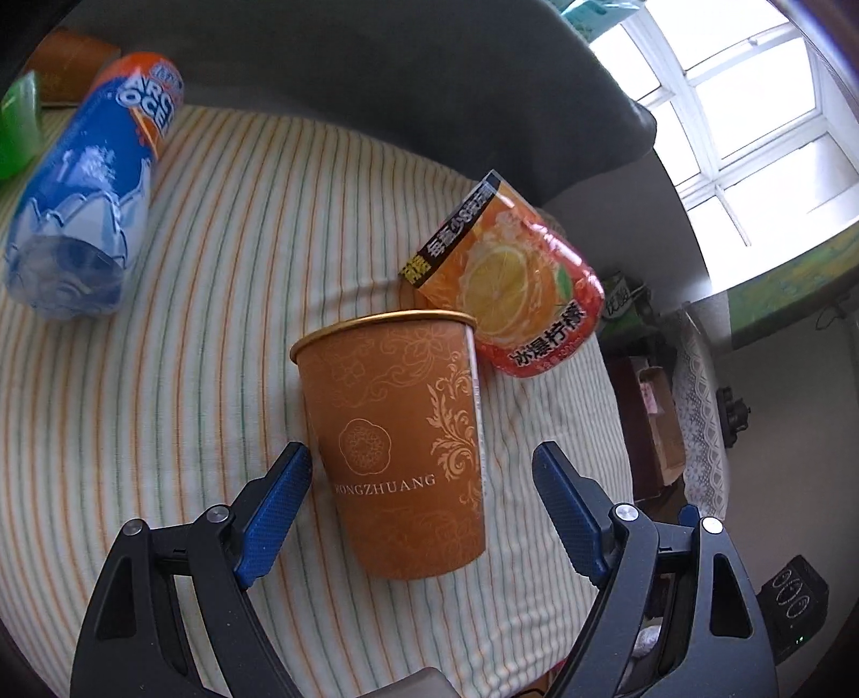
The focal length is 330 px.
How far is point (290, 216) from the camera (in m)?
0.16
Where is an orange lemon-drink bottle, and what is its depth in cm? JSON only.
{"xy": [510, 290], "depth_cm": 16.1}
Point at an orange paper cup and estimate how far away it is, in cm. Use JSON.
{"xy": [397, 451], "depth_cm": 9.5}
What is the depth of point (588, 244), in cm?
49.2
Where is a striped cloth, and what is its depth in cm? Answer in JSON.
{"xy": [214, 321], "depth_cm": 12.5}
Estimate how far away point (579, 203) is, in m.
0.40
